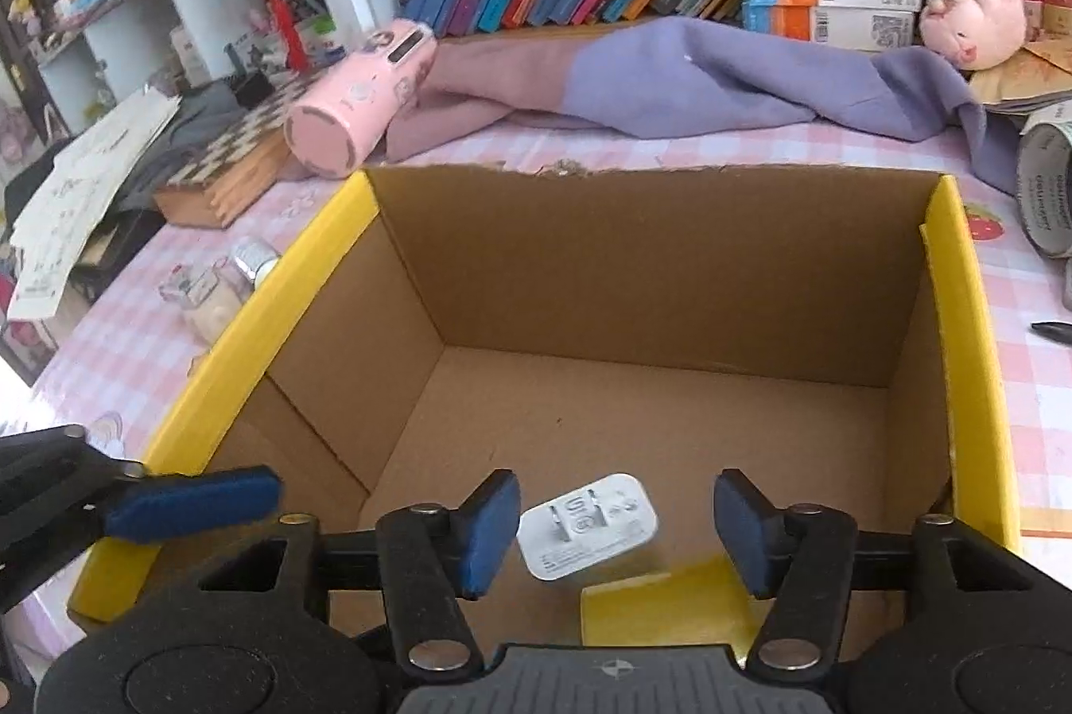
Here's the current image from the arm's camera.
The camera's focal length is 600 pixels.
Prompt: At which pixel can you see a white charger plug, and how far away, in cm?
Response: x=590, y=528, 18cm

Prompt: cardboard box visible? Write 1 for yes and 0 for no.
Response: 1

